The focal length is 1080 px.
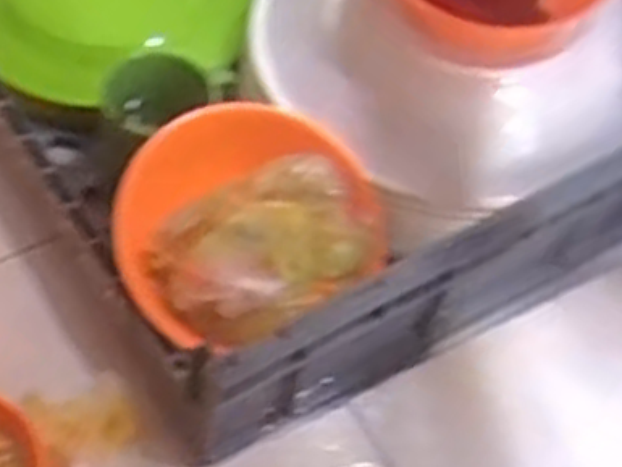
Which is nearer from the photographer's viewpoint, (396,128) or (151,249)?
(151,249)

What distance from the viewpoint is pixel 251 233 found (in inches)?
28.35

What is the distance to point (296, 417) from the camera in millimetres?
699

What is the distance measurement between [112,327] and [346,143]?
0.215 m

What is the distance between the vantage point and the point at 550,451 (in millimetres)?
719

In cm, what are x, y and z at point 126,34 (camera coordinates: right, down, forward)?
(-16.5, -17.7, 96.6)

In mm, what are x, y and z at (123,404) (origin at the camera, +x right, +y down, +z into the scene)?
(-125, 115, 709)

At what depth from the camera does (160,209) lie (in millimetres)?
717

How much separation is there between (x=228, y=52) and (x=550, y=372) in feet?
1.369

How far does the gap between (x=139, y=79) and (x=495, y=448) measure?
0.348m

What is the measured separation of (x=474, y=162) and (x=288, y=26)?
0.529ft

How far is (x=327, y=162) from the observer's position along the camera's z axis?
0.736 metres

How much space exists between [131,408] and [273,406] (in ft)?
0.323

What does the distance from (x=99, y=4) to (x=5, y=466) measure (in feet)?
1.519

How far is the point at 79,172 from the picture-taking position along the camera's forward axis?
831mm

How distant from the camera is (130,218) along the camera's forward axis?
0.707m

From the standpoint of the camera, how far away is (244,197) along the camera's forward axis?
73.2 cm

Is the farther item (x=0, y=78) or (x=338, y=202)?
(x=0, y=78)

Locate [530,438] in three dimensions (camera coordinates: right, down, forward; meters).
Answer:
(0.143, 0.136, 0.723)

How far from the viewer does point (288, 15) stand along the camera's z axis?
2.530 feet
